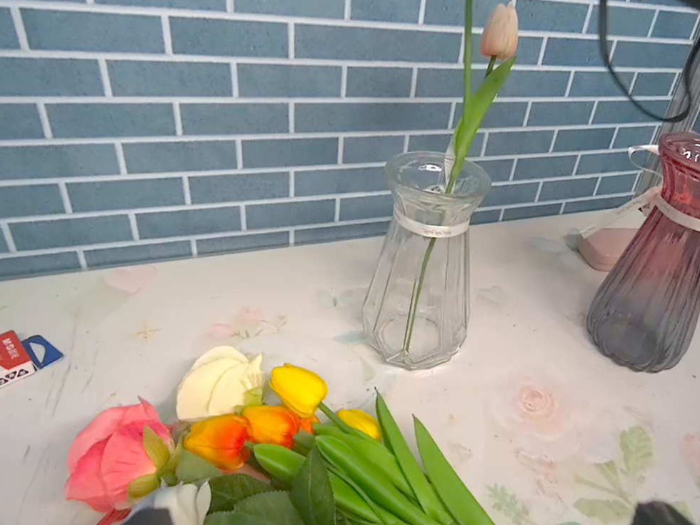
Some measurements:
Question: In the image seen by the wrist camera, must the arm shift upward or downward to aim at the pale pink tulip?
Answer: Up.

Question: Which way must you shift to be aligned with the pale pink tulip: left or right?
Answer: Right.

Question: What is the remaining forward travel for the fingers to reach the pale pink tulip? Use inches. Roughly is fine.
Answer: Around 14 inches.

